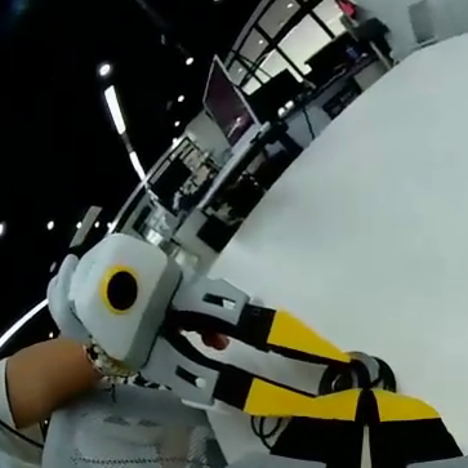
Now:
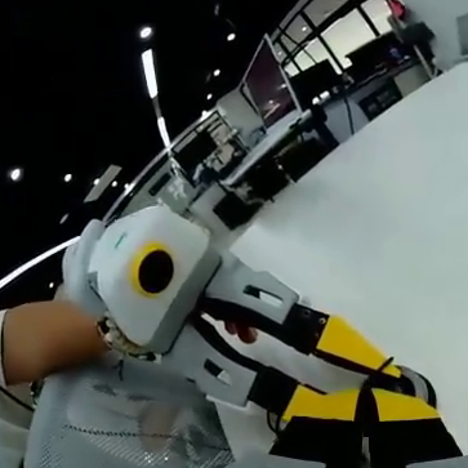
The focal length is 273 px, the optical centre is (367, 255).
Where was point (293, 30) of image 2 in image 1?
[250, 45]
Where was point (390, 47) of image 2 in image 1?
[346, 47]
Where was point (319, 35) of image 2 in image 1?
[276, 46]
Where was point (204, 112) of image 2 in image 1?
[174, 140]
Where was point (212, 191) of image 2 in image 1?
[193, 217]
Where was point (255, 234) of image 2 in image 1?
[231, 250]
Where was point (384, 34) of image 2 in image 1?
[340, 35]
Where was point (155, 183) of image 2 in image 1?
[136, 218]
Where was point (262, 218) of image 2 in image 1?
[237, 234]
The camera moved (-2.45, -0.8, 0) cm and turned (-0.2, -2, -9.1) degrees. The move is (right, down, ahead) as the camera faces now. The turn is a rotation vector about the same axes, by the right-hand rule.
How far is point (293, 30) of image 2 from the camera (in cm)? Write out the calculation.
In image 1: (250, 45)
Lens distortion: too large to triangulate
Depth by eye ~ 295.6 cm
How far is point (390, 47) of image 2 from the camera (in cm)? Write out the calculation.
In image 1: (346, 47)
Lens distortion: too large to triangulate
Depth by eye ~ 199.6 cm
